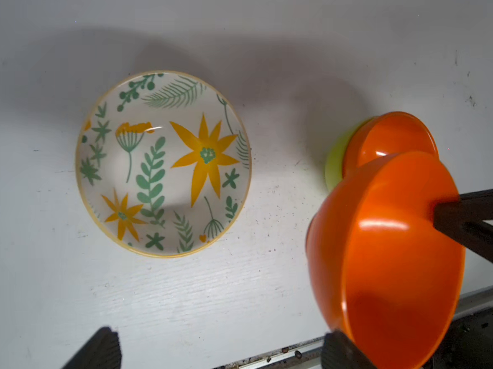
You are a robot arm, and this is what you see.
Question: Are my finger tips less than 40 cm off from the lime green bowl at x=333, y=163? (Y/N)
Answer: Y.

